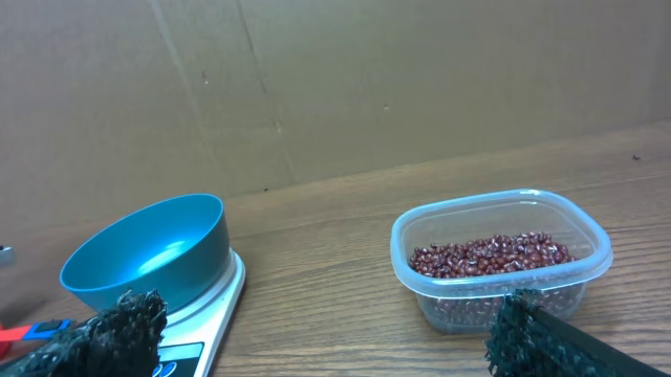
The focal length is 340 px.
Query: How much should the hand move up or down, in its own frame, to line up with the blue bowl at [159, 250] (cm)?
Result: down 18.2 cm
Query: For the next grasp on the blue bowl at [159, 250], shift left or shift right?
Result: left
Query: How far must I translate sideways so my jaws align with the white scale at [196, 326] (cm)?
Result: left 13.6 cm
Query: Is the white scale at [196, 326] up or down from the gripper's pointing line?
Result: down
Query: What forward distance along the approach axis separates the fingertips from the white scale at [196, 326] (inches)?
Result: 6.9 in
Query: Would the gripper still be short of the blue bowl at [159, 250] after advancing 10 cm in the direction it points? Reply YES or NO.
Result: YES
